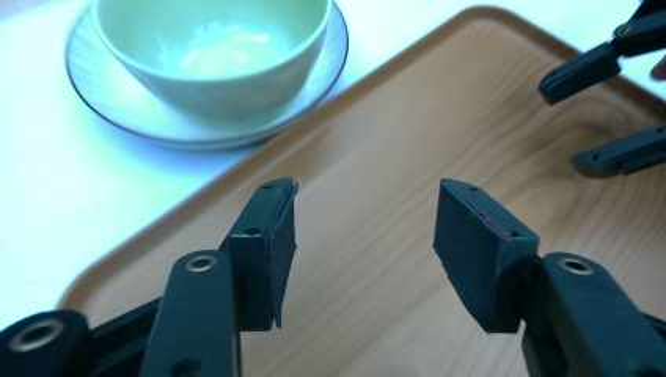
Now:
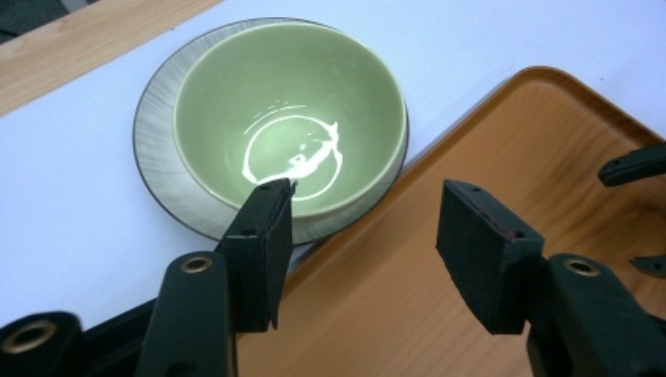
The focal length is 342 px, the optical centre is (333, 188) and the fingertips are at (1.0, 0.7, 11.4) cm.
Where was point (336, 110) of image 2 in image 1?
[274, 28]
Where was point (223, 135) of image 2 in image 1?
[159, 45]
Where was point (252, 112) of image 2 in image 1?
[190, 27]
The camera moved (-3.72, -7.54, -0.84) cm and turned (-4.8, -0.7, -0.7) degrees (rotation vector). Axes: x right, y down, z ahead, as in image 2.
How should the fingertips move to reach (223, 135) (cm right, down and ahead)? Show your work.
In image 1: (159, 45)
Lens distortion: small
Corrected for the turn = (159, 45) rotated by (4.8, 0.7, 0.7) degrees = (159, 9)
Parallax in y = 9 − 135 = -126 px
Pixels from centre = 9 − 188 = -179 px
Depth = (focal length × move down − pixels from centre × move ahead) ÷ parallax = (342 × (-7.54) − (-179) × (-0.84)) ÷ (-126) = (-2578.68 − 150.36) ÷ (-126) = -2729.04 ÷ (-126) = 21.7 cm
Right of the camera = (x − centre x) × depth ÷ focal length = (223 − 333) × 21.7 ÷ 342 = -7.0 cm
Down from the camera = (y − centre y) × depth ÷ focal length = (135 − 188) × 21.7 ÷ 342 = -3.4 cm
From the fingertips = (right, down, depth) − fingertips = (-7.0, -3.4, 21.7) − (1.0, 0.7, 11.4) = (-8.0, -4.1, 10.3) cm
Between the fingers? no
